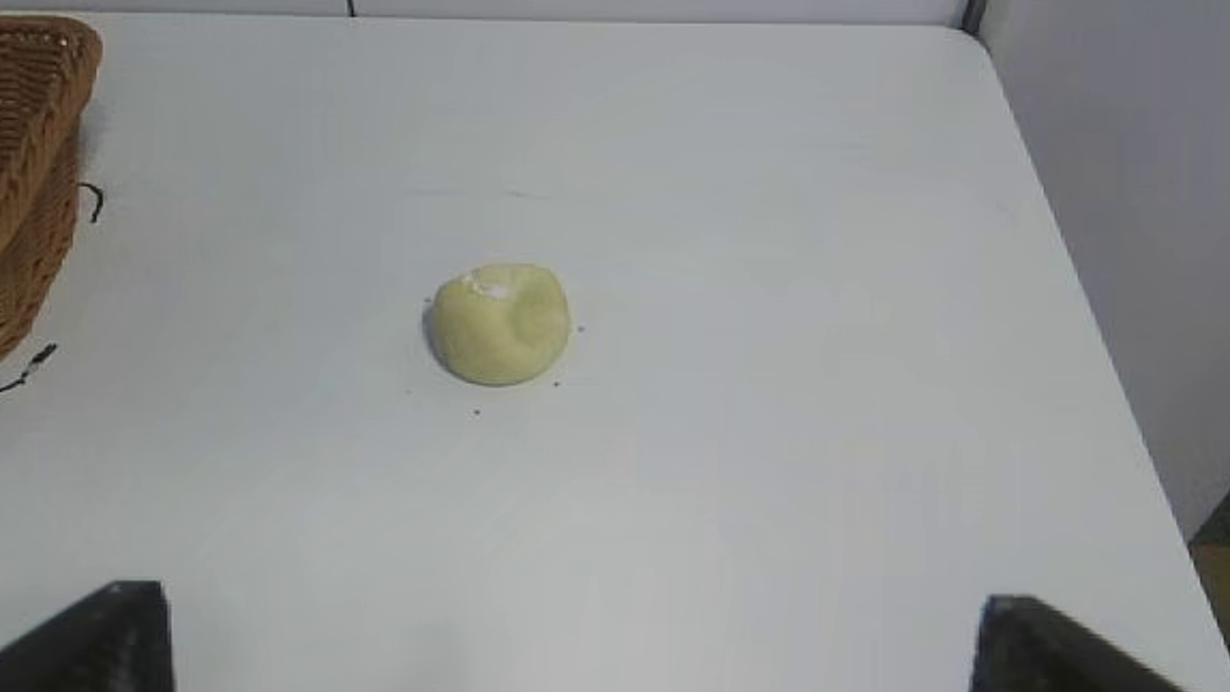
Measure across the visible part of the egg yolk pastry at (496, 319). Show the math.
Physical size ≈ 5.1 cm
Edge pixels: (486, 267), (510, 385)
Size in pixels = √((510 − 486)² + (385 − 267)²) = 120 px
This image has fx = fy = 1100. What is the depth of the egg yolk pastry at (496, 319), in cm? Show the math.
Depth = focal length × physical size / size in pixels = 1100 × 5.1 / 120 = 46.8 cm
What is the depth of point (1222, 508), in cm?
100.4
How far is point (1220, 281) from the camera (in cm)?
74.9
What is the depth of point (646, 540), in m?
0.414
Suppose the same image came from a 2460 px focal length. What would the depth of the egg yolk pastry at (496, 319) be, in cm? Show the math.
Depth = focal length × physical size / size in pixels = 2460 × 5.1 / 120 = 104.5 cm
